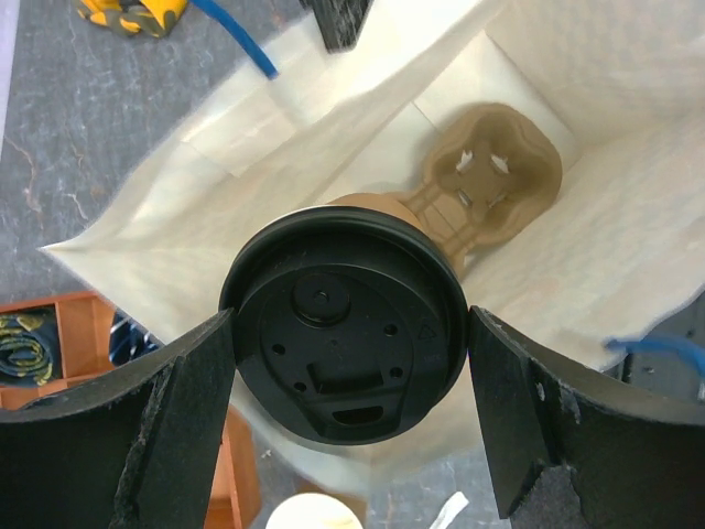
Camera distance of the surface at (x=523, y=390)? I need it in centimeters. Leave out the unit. 10.0
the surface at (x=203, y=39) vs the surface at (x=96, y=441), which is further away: surface at (x=203, y=39)
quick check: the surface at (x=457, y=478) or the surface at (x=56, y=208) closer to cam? surface at (x=457, y=478)
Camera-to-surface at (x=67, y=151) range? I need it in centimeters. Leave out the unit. 50.6
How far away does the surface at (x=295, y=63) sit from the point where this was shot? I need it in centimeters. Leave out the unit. 15.8
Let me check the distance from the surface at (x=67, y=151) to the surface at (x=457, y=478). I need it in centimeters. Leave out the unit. 56.9
